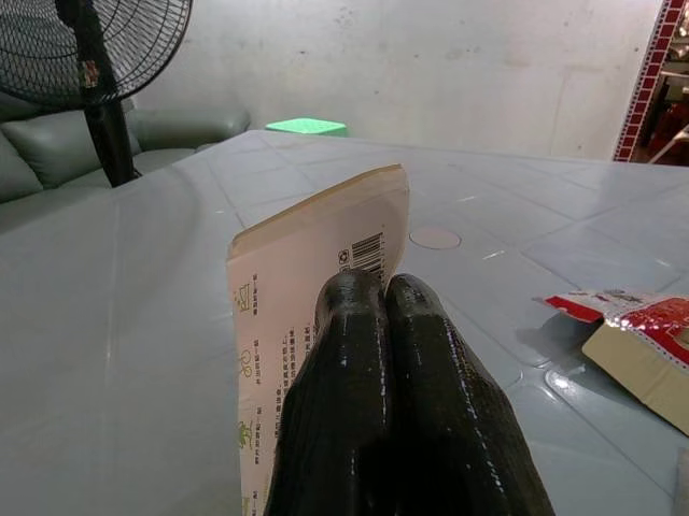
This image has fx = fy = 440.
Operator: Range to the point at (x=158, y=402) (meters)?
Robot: Approx. 0.225 m.
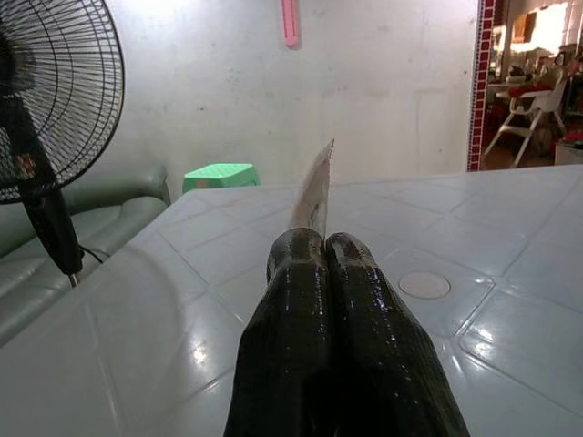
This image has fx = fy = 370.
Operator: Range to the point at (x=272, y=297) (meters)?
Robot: Approx. 0.069 m.
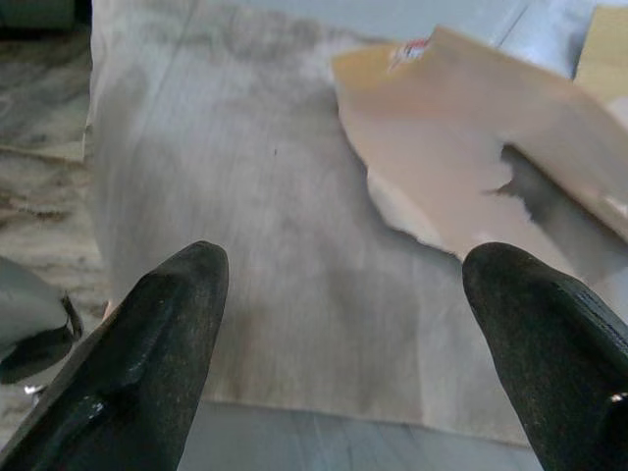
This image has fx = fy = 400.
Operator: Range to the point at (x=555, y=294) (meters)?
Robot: Approx. 0.070 m.
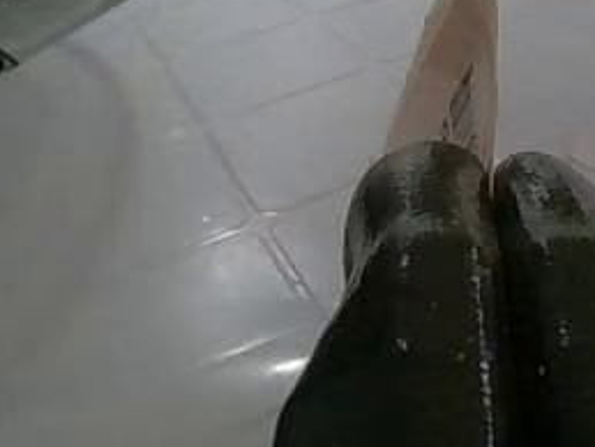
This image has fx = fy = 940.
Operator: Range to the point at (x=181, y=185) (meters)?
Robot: Approx. 0.447 m.
